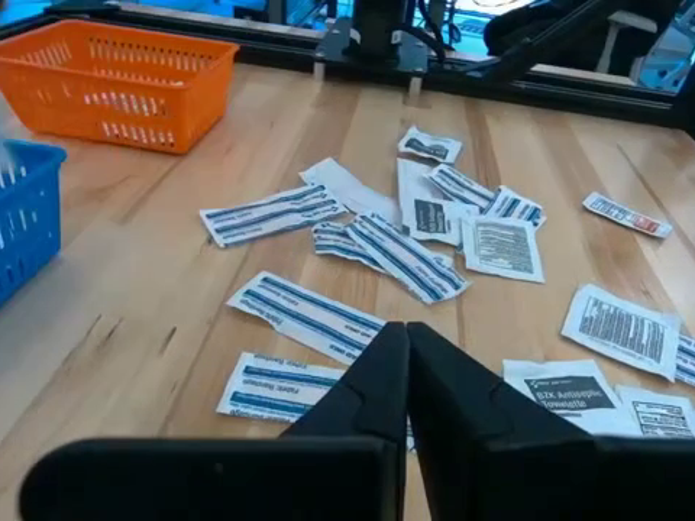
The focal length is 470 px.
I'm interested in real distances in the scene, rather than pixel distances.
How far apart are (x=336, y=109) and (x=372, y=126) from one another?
0.05 m

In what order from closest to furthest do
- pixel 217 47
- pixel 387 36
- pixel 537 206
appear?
pixel 537 206 < pixel 217 47 < pixel 387 36

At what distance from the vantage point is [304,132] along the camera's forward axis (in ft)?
1.34

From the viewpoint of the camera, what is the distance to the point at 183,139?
345mm

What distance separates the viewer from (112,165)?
13.26 inches

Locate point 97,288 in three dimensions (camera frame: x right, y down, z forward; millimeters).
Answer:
(-126, 14, 241)

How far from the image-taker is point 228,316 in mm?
234

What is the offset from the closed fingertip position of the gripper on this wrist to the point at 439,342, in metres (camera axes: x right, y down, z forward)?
(0.004, -0.004, -0.016)

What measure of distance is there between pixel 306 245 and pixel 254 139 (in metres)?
0.15

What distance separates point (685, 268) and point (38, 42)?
0.50 metres

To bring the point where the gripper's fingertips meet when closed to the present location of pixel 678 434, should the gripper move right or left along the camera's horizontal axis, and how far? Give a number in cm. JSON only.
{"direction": "right", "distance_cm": 12.9}

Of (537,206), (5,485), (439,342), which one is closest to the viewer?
(439,342)

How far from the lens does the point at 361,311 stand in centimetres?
24.5

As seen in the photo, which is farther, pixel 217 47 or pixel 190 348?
pixel 217 47

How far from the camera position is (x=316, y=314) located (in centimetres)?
23.9

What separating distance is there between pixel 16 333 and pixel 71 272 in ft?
0.14

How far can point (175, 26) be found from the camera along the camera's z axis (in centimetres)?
57.9

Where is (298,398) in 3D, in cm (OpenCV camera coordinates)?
(-2.0, 5.9, 20.1)

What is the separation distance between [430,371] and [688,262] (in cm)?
31.2

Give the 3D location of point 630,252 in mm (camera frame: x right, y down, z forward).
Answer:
(192, -5, 308)

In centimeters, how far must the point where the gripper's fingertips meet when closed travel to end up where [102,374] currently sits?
15.4

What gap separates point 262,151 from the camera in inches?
14.71

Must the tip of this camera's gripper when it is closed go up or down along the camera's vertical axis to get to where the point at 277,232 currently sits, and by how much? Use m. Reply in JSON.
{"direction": "up", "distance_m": 0.037}

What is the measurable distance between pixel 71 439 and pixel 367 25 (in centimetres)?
46.6

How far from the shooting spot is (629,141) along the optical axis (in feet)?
1.53

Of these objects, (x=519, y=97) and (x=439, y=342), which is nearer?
(x=439, y=342)

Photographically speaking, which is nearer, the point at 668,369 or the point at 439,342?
the point at 439,342
